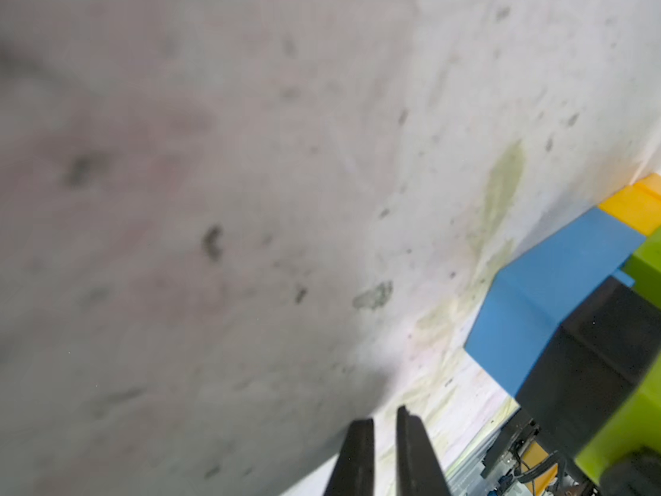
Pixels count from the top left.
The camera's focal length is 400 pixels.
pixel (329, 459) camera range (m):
0.098
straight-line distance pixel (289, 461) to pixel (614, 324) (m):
0.081
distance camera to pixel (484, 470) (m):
0.363
